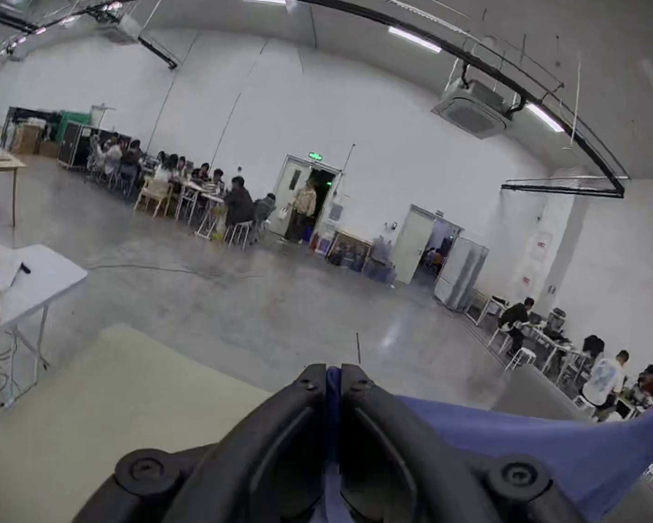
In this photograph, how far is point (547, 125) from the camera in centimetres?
434.7

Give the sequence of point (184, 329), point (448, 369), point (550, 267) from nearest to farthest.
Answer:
point (184, 329) → point (448, 369) → point (550, 267)

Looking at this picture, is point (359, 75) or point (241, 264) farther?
point (359, 75)

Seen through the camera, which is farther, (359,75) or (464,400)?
(359,75)

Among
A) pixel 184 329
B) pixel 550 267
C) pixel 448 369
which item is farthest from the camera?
pixel 550 267

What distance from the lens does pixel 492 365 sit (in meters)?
3.571

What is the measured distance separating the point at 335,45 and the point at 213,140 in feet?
13.841

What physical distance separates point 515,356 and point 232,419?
4.709 meters

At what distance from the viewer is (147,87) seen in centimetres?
584.7

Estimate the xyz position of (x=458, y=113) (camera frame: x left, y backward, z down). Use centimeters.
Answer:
(-192.8, -312.4, -217.6)

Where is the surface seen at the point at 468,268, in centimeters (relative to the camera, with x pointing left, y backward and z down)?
(-361.0, -602.7, 20.3)

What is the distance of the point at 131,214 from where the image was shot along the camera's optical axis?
3.859 meters

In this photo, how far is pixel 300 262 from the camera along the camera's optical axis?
5362 mm

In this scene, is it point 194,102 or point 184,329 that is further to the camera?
point 194,102

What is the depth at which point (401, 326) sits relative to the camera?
12.972 ft

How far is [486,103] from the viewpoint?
259.2 centimetres

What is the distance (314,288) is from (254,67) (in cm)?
636.0

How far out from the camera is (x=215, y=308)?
2.461 m

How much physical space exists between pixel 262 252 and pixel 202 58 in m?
6.420

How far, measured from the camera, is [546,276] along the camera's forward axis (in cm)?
573.1

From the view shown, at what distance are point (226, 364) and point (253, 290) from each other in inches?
60.09

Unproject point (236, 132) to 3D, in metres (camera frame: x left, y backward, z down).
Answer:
(2.495, -6.319, -3.497)

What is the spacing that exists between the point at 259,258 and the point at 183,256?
1518 millimetres
